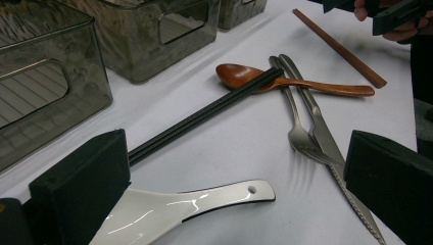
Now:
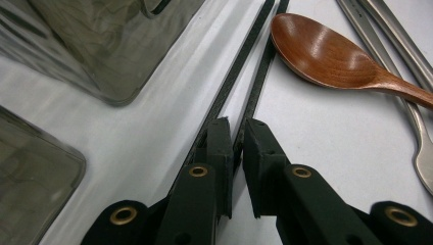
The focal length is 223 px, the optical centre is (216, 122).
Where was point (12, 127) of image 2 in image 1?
[101, 58]
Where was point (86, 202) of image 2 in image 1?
[107, 116]
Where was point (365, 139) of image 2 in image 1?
[263, 118]
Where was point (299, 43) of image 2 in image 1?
[235, 70]
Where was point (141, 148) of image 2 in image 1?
[141, 101]
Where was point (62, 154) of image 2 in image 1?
[107, 85]
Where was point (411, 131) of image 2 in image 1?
[291, 118]
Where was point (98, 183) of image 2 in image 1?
[116, 110]
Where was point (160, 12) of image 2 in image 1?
[167, 45]
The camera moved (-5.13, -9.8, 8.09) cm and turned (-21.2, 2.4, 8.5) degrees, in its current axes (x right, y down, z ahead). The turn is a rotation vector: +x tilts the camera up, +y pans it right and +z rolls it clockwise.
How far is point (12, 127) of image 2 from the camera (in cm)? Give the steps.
Match in image 1: (101, 58)
Lens distortion: small
With the camera's turn undone = (101, 58) rotated by (21.2, -2.4, -8.5) degrees = (48, -26)
Shift in y = -26 - 127 = -153 px
Pixels from centre = -26 - 122 = -148 px
Depth = (focal length * move down - pixels from centre * move ahead) / shift = (223 * (-9.8) - (-148) * 8.09) / (-153) = (-2185.4 - (-1197.32)) / (-153) = -988.08 / (-153) = 6.5 cm
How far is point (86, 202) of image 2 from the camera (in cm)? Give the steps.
Match in image 1: (107, 116)
Lens distortion: small
With the camera's turn undone = (107, 116) rotated by (21.2, -2.4, -8.5) degrees = (81, 47)
Shift in y = 47 - 202 = -155 px
Pixels from centre = 47 - 122 = -75 px
Depth = (focal length * move down - pixels from centre * move ahead) / shift = (223 * (-9.8) - (-75) * 8.09) / (-155) = (-2185.4 - (-606.75)) / (-155) = -1578.65 / (-155) = 10.2 cm
